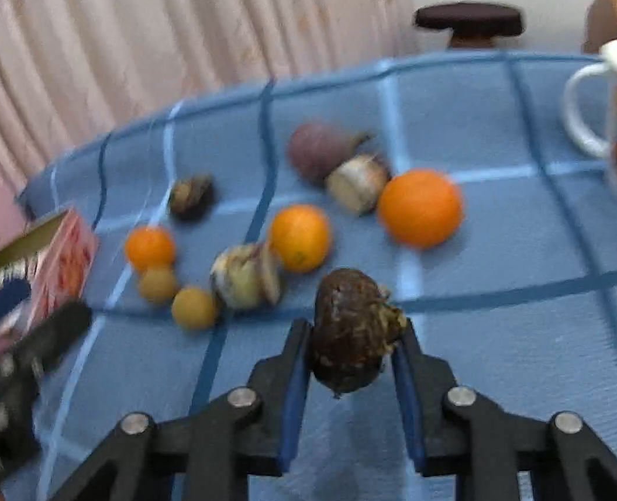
Checking: how far is the dark brown fruit near (350, 328) from my camera right now? Answer: About 100 mm from the camera.
What's the distance from my viewpoint to the point at (430, 218)? Answer: Its depth is about 178 mm.
Length of the straight line joining the dark brown fruit near (350, 328) and the desk near (593, 337)? Answer: My estimate is 122 mm.
If I'm looking through this camera, how far away is the desk near (593, 337)? Answer: 123 mm.
Find the distance between the point at (193, 137) and the camera. Answer: 311 mm.
Say the depth of the point at (199, 302). Answer: Estimated at 189 mm.
How far does the point at (494, 390) lie from the point of view of this shot? Answer: It's roughly 126 mm from the lens.
